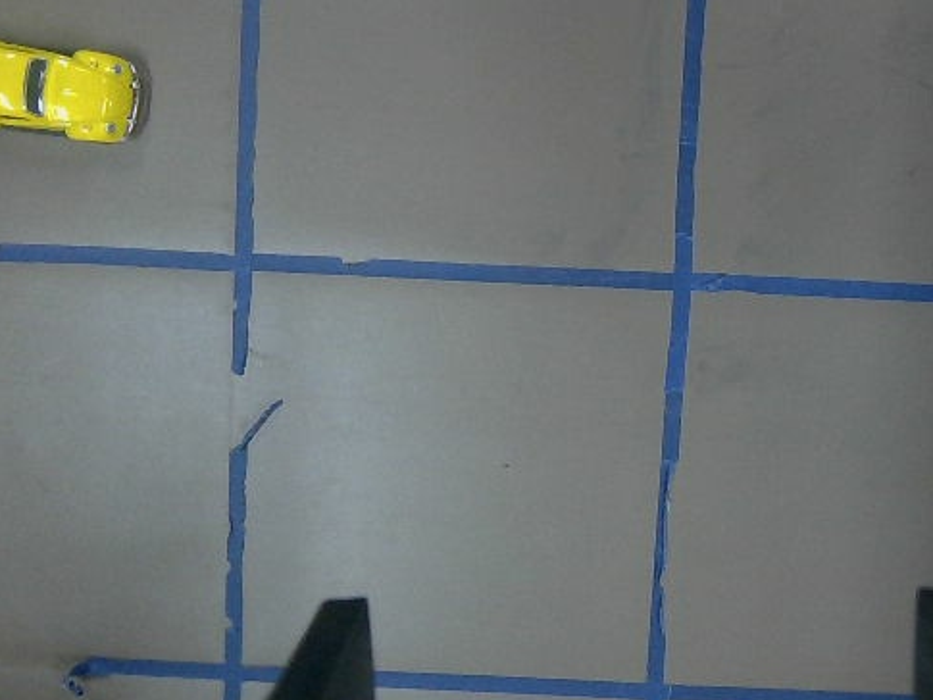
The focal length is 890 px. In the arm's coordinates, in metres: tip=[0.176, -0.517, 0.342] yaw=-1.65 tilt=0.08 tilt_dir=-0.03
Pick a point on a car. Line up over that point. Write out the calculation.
Car: at (81, 97)
Going straight down, the gripper lands at: (598, 382)
Error right in the image: about -0.269 m
Error up in the image: about 0.160 m
Image right, in the arm's axes = (cos(yaw), sin(yaw)) = (cos(-1.65), sin(-1.65)) = (-0.079, -0.997)
Image up, in the arm's axes = (-sin(yaw), cos(yaw)) = (0.997, -0.079)
Move = error right * image right + error up * image up = -0.269 * (-0.079, -0.997) + 0.160 * (0.997, -0.079) = (0.181, 0.256) m
Goal = tip + move = (0.176, -0.517) + (0.181, 0.256) = (0.357, -0.261) m
Length of the move = sqrt(0.181^2 + 0.256^2) = 0.314 m
Lined up to begin with (within 0.02 m)? 0.314 >= 0.02, so no
